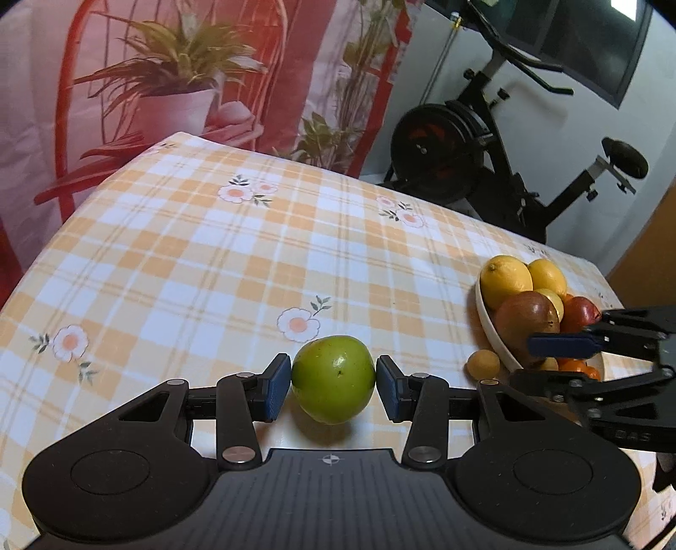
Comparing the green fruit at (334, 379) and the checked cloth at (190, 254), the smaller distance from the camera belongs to the green fruit.
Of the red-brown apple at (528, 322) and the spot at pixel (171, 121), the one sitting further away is the spot at pixel (171, 121).
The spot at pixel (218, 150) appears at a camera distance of 0.388 meters.
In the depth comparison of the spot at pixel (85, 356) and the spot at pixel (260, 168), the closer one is the spot at pixel (85, 356).
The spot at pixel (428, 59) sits 1.203 meters from the camera.
